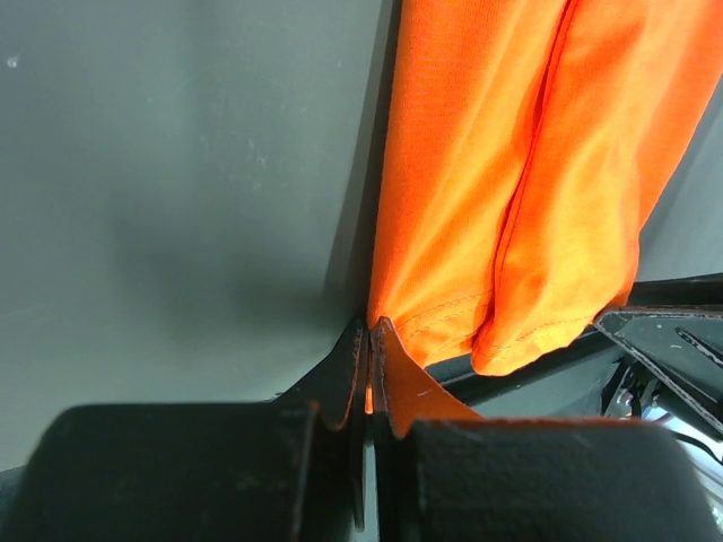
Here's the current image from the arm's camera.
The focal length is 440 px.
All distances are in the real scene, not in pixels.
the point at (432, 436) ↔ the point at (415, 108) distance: 105 millimeters
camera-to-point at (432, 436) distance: 33 millimeters
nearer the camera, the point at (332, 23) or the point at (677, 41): The point at (332, 23)
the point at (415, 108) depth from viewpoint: 121 millimeters
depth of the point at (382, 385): 90 millimeters
